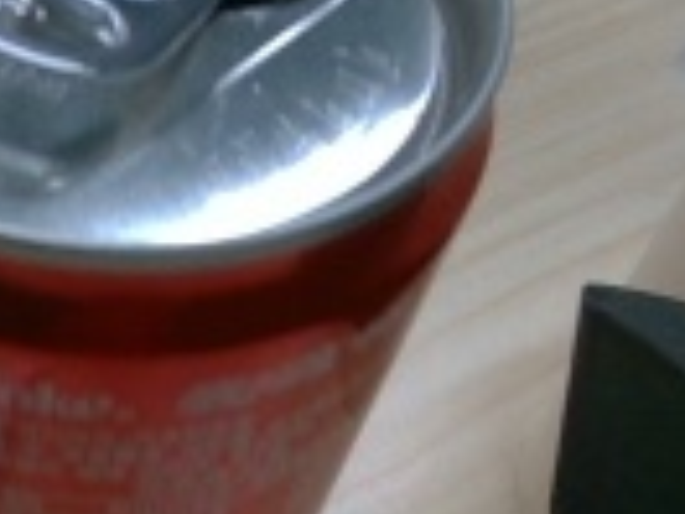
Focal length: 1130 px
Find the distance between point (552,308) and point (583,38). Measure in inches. 3.7in
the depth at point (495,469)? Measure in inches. 9.2in
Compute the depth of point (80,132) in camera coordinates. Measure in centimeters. 7.8cm
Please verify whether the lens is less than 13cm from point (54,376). Yes
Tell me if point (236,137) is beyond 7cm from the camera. Yes
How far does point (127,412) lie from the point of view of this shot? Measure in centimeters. 8.6cm
